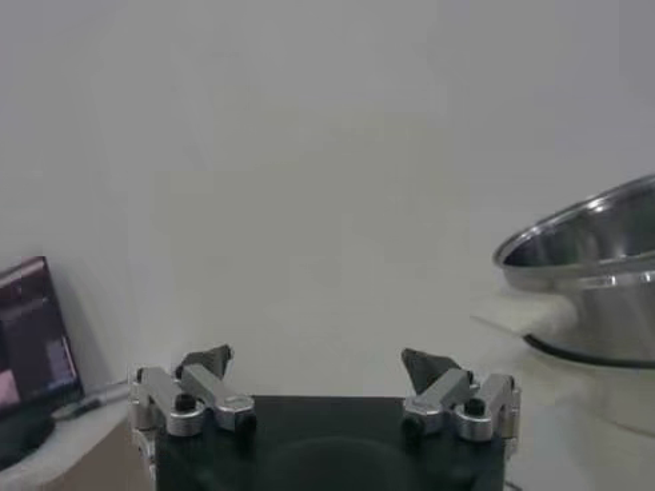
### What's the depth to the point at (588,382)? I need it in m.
0.322 m

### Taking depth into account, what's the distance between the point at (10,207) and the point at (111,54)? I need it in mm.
331 mm

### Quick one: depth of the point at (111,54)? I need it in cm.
73.0 cm

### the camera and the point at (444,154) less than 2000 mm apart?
Yes

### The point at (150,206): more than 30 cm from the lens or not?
Yes

